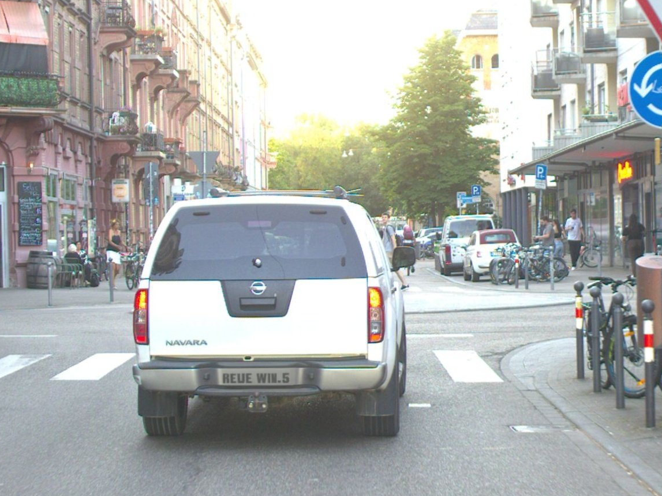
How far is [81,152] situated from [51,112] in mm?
5822

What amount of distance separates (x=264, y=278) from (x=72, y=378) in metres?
6.57

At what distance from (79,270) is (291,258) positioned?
40294mm

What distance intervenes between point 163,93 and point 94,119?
22.4m

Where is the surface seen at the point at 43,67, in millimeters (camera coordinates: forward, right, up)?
(49346, -7131, 4450)

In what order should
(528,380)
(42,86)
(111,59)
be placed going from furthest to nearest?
(111,59) > (42,86) > (528,380)

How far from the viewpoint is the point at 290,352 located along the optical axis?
1331 centimetres

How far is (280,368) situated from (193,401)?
1136mm

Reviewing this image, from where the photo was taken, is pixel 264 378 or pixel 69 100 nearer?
pixel 264 378

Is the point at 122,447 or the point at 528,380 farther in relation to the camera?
the point at 528,380

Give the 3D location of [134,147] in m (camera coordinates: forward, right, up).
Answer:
(63.31, -6.27, 3.18)

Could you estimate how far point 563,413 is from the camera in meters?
16.1

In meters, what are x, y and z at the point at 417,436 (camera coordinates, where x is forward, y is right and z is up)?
(14.50, 0.64, -1.38)

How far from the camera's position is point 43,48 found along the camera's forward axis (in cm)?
4951

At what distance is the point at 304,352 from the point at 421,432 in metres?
1.75

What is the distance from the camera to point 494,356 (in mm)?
22412

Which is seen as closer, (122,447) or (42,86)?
(122,447)

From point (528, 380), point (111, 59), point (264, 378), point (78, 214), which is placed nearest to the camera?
point (264, 378)

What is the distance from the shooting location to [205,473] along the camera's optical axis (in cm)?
1222

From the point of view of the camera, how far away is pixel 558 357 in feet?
72.2

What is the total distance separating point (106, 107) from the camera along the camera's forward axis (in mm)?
60411

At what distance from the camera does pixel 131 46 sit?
6506cm

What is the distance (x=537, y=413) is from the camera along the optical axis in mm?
16162
